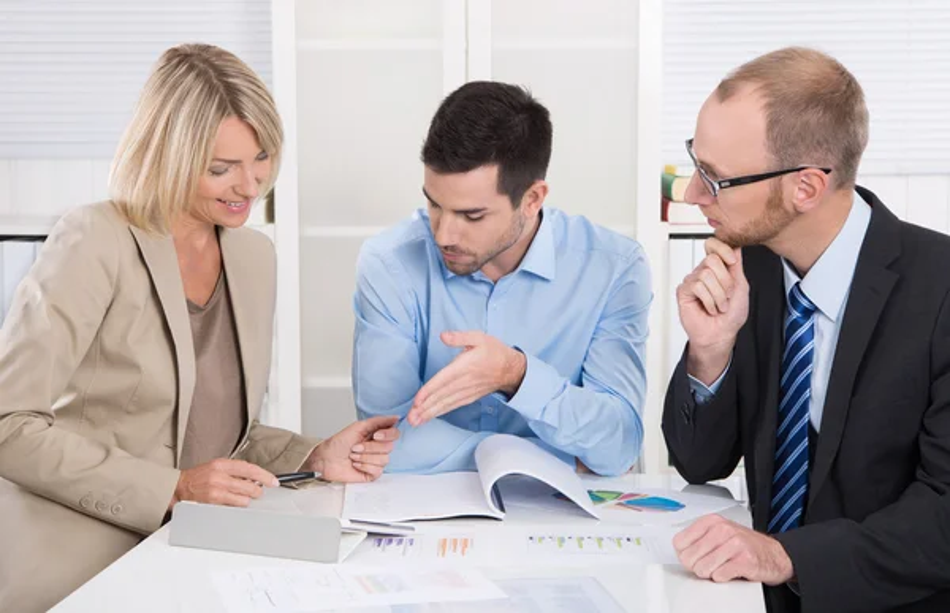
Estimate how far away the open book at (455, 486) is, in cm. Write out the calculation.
Edges: (344, 489), (585, 486)
Physical span ≈ 37.1 cm
Span in pixels = √((585 - 344)² + (489 - 486)²) = 241 px
Focal length ≈ 1170 px
Distance = focal length · physical span / span in pixels = 1170 · 37.1 / 241 = 180.1 cm
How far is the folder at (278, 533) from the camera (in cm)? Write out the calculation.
Edges: (169, 522), (358, 543)
Physical span ≈ 25.6 cm
Span in pixels = √((358 - 169)² + (543 - 522)²) = 190 px
Distance = focal length · physical span / span in pixels = 1170 · 25.6 / 190 = 157.6 cm
